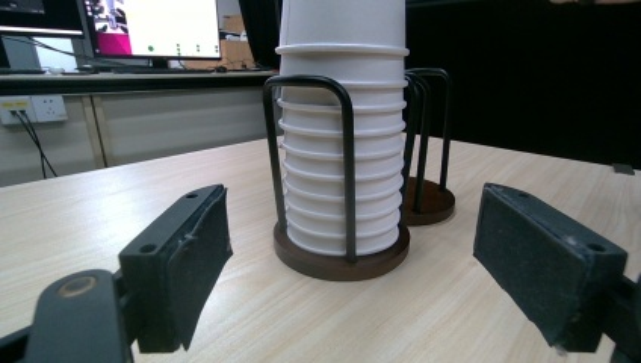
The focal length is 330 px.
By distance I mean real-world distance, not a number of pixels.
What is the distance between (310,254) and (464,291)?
0.336ft

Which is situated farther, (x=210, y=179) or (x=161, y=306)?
(x=210, y=179)

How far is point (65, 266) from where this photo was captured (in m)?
0.230

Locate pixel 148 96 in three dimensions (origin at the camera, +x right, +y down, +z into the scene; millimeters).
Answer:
(-706, -352, 1340)

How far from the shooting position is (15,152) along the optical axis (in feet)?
3.574

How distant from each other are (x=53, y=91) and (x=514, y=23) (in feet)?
4.383

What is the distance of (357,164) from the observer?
0.201m

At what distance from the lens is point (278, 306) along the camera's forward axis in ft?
0.640

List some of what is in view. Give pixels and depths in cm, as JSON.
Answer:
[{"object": "wall socket", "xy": [30, 111], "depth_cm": 108.9}, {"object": "monitor", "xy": [151, 26], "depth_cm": 158.8}]

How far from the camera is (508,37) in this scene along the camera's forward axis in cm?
72.5

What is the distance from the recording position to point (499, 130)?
2.549 feet

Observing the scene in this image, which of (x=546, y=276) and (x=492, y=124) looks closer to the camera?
(x=546, y=276)

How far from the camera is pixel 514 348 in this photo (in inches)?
6.54

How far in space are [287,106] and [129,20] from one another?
1.726 meters

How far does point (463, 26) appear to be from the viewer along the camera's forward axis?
79.3 centimetres

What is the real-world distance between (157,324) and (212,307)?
5.34 inches

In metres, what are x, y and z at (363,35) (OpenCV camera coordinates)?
(0.024, -0.081, 0.181)

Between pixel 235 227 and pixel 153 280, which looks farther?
pixel 235 227
